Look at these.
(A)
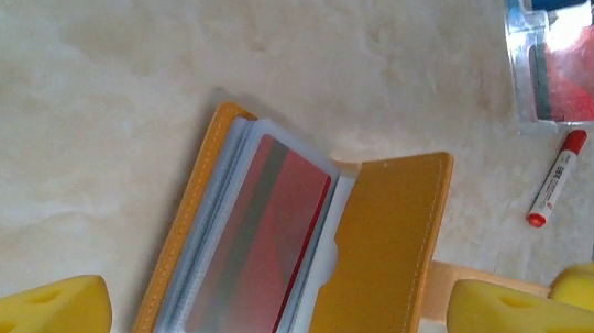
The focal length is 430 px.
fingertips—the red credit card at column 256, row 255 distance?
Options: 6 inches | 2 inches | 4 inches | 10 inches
4 inches
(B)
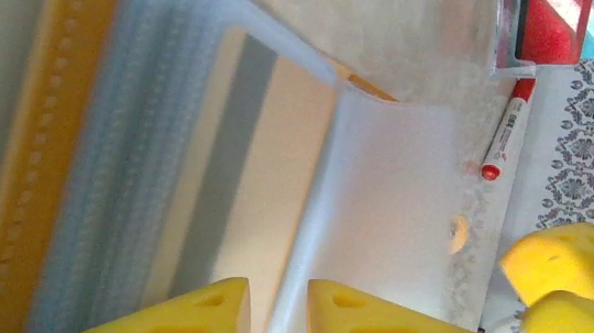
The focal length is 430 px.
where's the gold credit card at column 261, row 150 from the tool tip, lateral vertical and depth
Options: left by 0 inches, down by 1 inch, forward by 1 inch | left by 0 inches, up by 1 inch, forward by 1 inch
left by 0 inches, up by 1 inch, forward by 1 inch
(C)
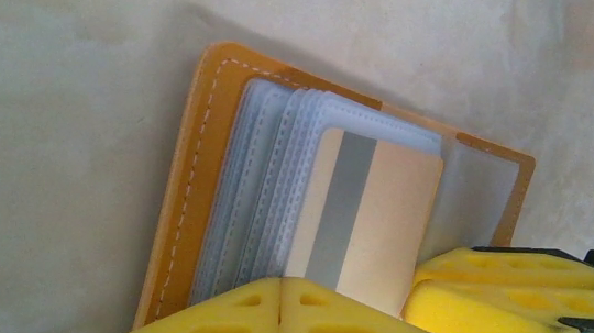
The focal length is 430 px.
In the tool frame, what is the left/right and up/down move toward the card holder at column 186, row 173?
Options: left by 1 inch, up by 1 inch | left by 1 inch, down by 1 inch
left by 1 inch, up by 1 inch
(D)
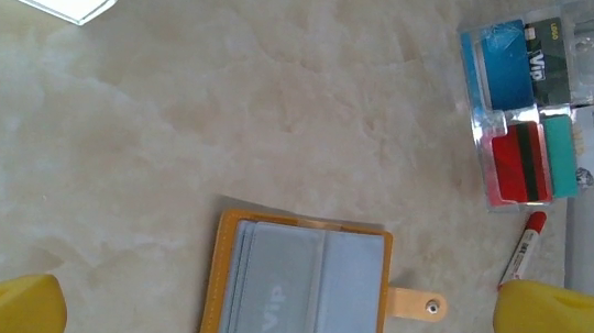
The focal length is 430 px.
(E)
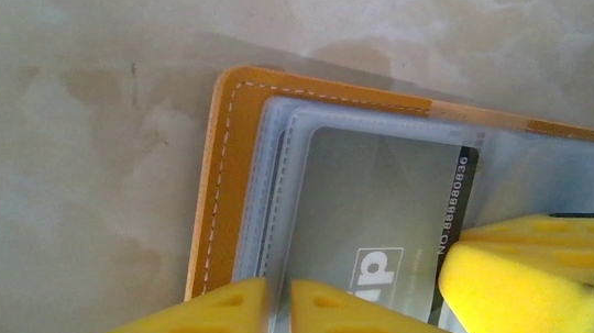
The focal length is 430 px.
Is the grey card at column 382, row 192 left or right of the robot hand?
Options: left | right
right
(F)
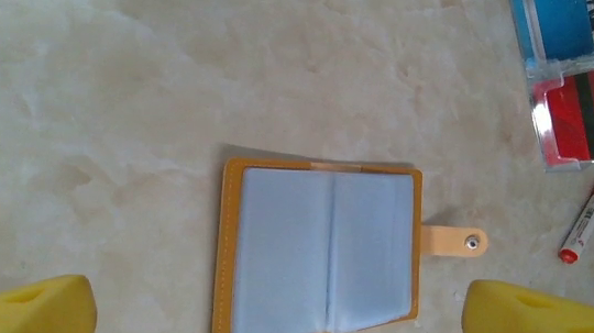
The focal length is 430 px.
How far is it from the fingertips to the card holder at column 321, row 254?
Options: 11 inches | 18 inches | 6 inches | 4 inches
6 inches
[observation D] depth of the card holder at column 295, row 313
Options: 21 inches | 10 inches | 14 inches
10 inches
